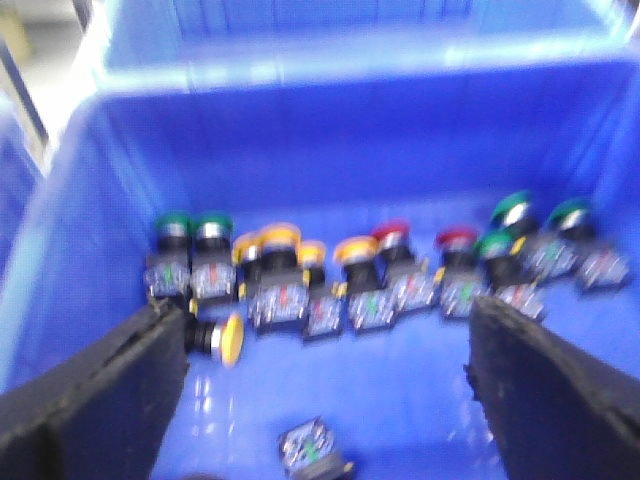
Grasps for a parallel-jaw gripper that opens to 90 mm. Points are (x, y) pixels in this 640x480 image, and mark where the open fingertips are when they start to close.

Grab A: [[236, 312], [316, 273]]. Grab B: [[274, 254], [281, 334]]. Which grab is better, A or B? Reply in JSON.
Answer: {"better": "A", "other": "finger_hits_object"}

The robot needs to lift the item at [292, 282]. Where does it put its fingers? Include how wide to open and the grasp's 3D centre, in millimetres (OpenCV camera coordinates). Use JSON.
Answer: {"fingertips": [[248, 284], [319, 274]], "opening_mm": 57, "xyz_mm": [-29, 50, 393]}

